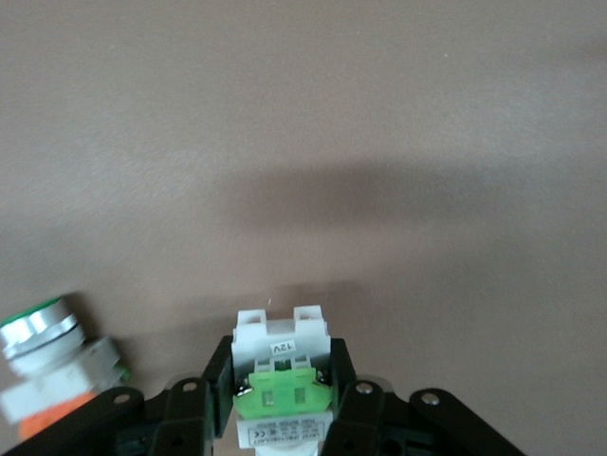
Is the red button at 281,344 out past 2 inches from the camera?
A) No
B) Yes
B) Yes
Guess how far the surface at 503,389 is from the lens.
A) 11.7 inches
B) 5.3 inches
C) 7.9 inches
C) 7.9 inches
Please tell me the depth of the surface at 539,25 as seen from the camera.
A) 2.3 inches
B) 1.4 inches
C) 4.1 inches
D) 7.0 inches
D) 7.0 inches
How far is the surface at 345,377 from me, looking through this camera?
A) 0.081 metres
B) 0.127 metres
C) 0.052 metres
B) 0.127 metres
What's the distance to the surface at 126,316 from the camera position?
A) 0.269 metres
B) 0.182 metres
B) 0.182 metres
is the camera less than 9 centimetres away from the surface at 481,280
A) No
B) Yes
A) No
